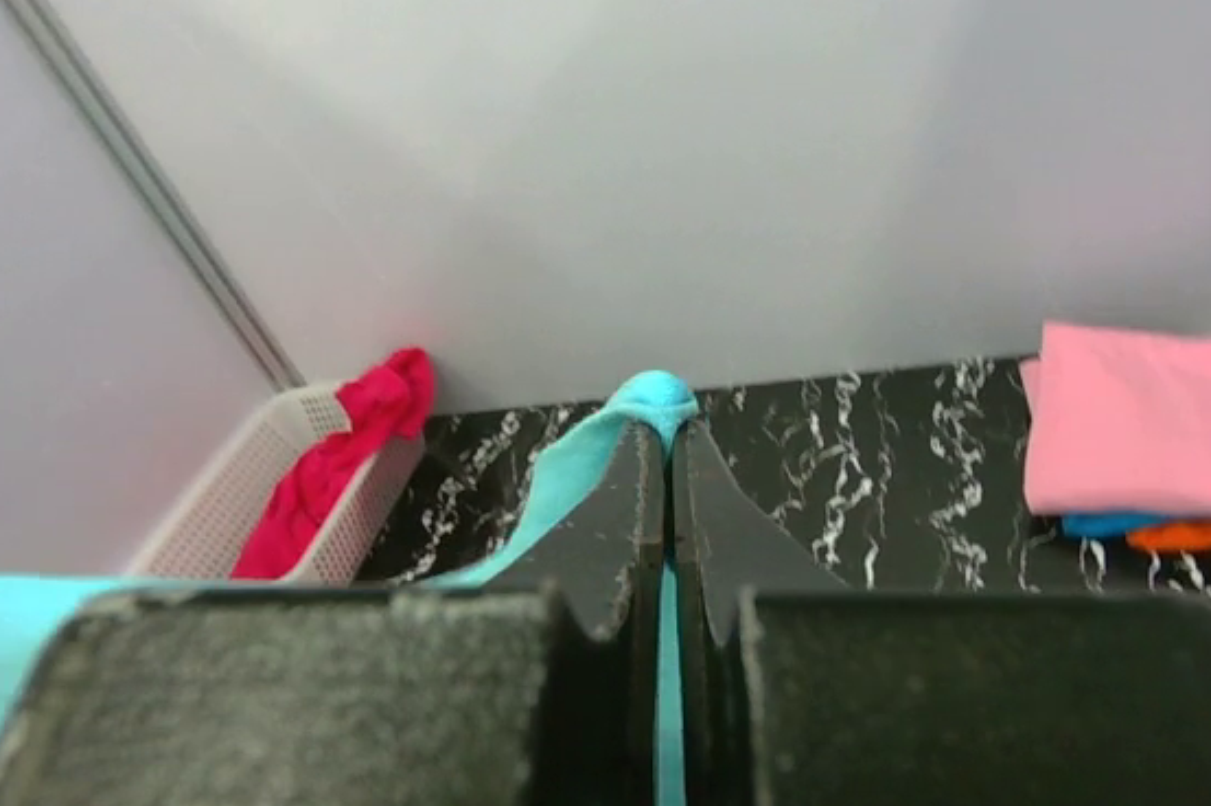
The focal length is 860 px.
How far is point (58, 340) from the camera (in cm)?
91.6
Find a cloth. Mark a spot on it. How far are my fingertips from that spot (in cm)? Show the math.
Where the fingertips would meet: pixel (668, 430), depth: about 14.9 cm
Cloth: pixel (386, 401), depth: about 102.6 cm
Ahead = object depth - fingertip depth = 102.6 - 14.9 = 87.7 cm
Right of the fingertips: about -34.9 cm
Down from the fingertips: about 8.1 cm
Total distance = sqrt(ahead^2 + right^2 + down^2) = sqrt(87.7^2 + (-34.9)^2 + 8.1^2) = 94.7 cm
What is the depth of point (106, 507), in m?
0.947
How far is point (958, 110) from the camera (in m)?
0.817
